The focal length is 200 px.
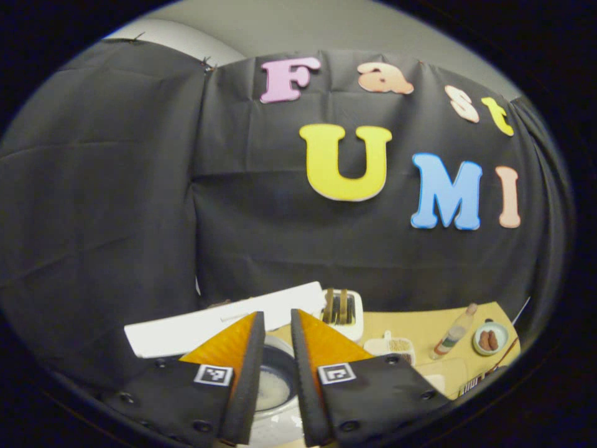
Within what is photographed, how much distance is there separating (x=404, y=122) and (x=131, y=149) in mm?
1082

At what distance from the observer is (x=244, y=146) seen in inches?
30.75

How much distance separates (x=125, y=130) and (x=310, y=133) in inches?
29.21

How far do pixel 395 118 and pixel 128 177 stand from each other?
3.519ft

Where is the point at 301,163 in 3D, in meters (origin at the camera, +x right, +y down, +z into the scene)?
(0.018, -0.272, 0.750)

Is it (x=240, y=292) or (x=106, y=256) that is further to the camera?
(x=240, y=292)

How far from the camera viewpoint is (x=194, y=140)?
0.774m

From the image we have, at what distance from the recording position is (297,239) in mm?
814

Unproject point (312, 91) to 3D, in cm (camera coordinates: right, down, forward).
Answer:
(8.4, -65.1, 68.1)

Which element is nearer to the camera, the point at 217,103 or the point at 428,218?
the point at 428,218

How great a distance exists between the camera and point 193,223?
2.688ft

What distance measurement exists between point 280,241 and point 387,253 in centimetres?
44.8

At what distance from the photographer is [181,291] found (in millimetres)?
743

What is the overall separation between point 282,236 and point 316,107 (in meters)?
0.646

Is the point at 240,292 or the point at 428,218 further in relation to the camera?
the point at 240,292

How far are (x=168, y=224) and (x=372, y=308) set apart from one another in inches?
39.36

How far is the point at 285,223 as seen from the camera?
811 mm

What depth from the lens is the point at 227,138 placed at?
0.783 meters

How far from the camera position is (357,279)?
0.791 m

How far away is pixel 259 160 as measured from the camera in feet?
2.561

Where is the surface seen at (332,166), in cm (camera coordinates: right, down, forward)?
(13.5, -25.0, 72.6)
